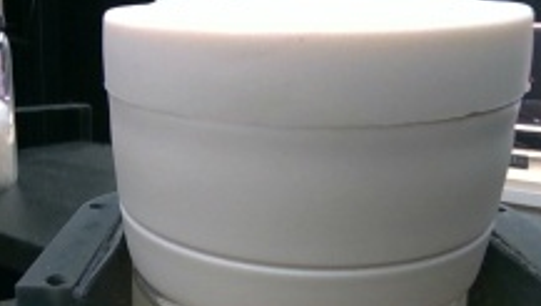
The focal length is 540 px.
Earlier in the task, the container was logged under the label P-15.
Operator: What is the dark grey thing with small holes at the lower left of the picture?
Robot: Probably part of the gripper
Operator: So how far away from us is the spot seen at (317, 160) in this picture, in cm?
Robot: It's about 6.1 centimetres away.
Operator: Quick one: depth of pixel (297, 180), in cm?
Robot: About 6.1 centimetres from the camera.
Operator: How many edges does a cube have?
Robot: Twelve edges
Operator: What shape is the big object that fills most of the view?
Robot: It is round, like a cylinder that narrows slightly towards the bottom.
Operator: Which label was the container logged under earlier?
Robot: The container was logged under the label P-15.
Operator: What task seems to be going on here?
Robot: The gripper seems to be holding or about to grasp a large round object, though the wider task isn't clear.
